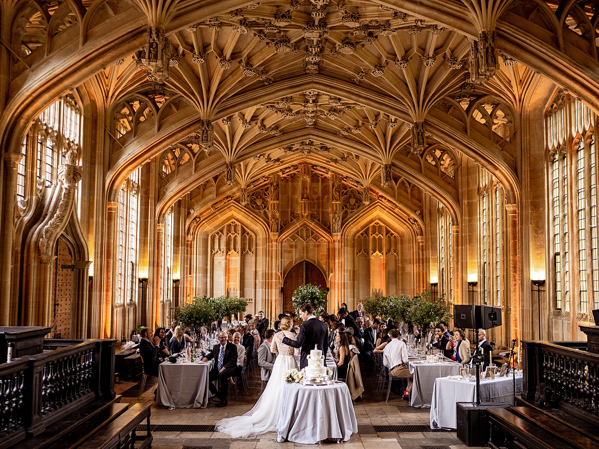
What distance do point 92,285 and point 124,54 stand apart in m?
5.30

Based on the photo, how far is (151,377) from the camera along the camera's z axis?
1069cm

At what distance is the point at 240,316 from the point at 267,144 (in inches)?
333

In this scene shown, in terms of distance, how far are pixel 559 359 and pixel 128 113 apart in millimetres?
12673

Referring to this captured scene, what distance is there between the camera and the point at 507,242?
1435 centimetres

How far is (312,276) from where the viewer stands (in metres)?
24.5

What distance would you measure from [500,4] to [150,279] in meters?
12.5

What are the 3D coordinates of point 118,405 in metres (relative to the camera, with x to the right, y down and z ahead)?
(-1.88, 1.89, 6.14)

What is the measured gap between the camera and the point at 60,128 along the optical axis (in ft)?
37.4

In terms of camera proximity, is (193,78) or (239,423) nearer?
(239,423)

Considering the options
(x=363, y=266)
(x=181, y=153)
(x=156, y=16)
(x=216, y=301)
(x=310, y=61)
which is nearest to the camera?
(x=156, y=16)

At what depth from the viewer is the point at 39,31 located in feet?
35.9

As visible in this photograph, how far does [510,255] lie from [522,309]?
1.31 m

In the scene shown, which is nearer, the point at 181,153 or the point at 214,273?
the point at 181,153

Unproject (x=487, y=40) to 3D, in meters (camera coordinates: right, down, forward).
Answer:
(2.88, -2.81, 9.04)

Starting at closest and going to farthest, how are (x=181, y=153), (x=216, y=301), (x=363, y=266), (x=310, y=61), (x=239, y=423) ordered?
1. (x=239, y=423)
2. (x=310, y=61)
3. (x=216, y=301)
4. (x=181, y=153)
5. (x=363, y=266)

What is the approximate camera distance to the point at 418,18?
9.79 metres

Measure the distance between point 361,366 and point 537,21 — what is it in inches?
344

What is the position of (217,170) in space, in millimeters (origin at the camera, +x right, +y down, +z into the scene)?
(-2653, -1754, 19128)

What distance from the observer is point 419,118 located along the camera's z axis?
13.3m

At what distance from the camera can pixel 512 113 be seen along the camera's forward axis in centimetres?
1344

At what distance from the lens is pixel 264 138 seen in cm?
1854
